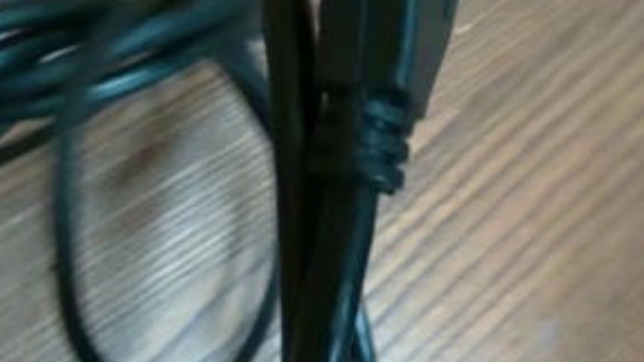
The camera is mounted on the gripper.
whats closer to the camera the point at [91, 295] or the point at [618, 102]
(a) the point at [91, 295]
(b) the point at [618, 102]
a
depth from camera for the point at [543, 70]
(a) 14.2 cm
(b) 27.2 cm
b
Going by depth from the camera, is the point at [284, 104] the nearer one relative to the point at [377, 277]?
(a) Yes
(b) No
a
